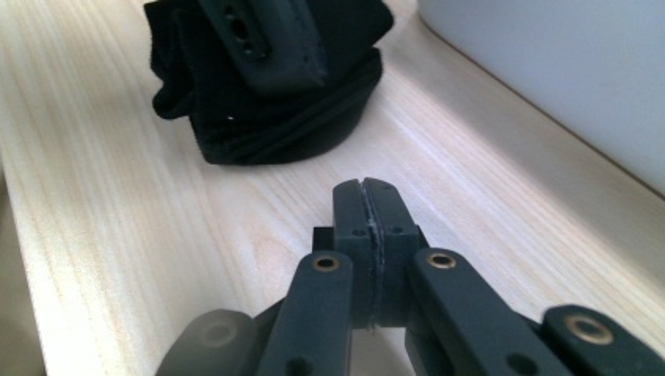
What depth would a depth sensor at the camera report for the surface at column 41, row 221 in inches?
About 4.9 in.

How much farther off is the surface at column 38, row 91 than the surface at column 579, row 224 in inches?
About 1.9 in.

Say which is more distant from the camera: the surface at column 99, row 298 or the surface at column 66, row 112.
The surface at column 66, row 112.

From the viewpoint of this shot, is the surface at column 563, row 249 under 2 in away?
No.

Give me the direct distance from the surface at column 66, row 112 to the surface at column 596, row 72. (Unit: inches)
About 8.2 in.

